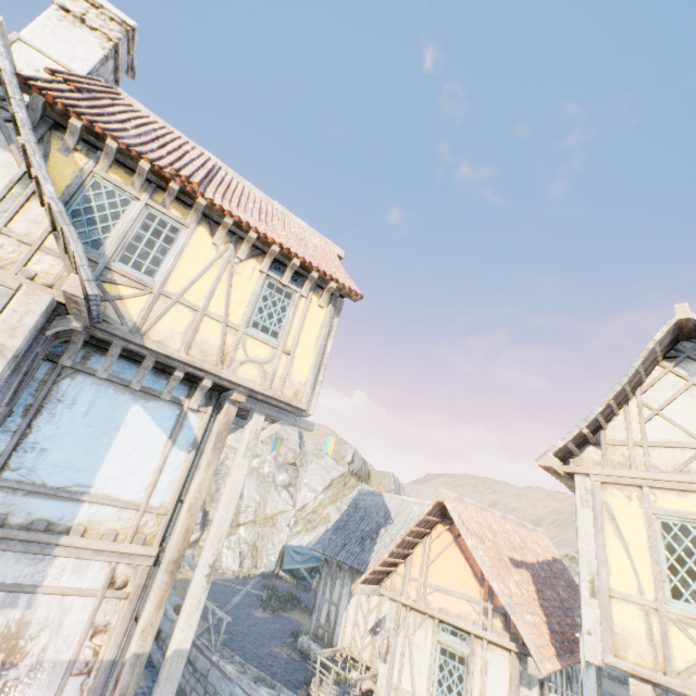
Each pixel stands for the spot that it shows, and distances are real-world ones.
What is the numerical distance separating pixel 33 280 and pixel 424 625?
11.6 metres

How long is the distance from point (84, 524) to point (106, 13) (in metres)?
11.2

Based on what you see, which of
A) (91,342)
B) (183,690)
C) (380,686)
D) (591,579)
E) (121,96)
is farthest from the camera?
(183,690)

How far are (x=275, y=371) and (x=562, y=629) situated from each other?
9891mm

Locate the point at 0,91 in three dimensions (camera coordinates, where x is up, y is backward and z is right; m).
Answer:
(3.79, -5.14, -5.14)

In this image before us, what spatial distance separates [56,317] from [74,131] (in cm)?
313

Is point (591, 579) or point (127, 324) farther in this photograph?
point (591, 579)

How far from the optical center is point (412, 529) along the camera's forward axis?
31.9 ft

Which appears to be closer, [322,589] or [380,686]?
[380,686]

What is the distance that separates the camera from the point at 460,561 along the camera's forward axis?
942 centimetres

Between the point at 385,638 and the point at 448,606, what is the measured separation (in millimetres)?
1990

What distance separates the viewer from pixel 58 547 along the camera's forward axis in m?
5.01

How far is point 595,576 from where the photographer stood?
6289mm

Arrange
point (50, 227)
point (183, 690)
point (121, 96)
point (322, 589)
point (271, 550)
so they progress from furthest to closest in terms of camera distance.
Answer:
1. point (271, 550)
2. point (322, 589)
3. point (183, 690)
4. point (121, 96)
5. point (50, 227)

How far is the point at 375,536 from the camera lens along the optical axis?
14.9 metres

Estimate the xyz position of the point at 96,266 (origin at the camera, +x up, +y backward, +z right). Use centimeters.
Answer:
(130, -557, -403)

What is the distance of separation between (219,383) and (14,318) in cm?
296

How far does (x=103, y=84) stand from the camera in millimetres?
7816

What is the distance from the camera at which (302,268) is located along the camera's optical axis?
7789mm

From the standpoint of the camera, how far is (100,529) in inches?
211

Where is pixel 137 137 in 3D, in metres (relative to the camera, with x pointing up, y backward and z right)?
(4.16, -6.88, -4.16)

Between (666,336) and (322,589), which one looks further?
(322,589)

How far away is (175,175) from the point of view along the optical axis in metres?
6.24
